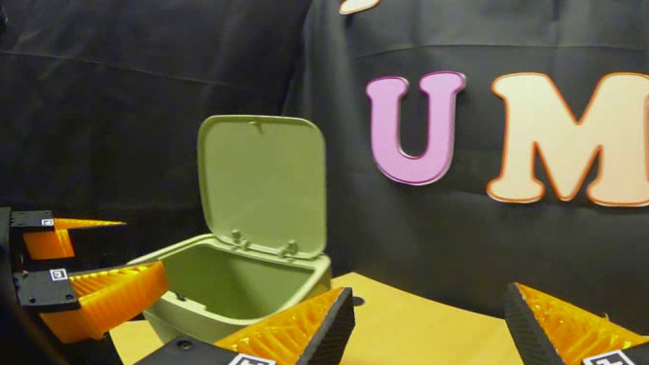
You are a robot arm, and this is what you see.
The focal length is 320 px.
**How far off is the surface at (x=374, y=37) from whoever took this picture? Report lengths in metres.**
Around 0.840 metres.

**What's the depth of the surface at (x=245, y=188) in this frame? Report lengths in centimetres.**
Estimated at 37.6 centimetres.

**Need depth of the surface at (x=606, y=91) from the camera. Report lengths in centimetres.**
Maybe 38.3 centimetres.

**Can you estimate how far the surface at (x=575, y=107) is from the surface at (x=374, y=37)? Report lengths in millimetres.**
Approximately 608 millimetres.

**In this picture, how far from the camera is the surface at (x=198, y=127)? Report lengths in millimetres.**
It's about 974 millimetres away.

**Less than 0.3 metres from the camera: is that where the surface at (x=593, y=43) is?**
no

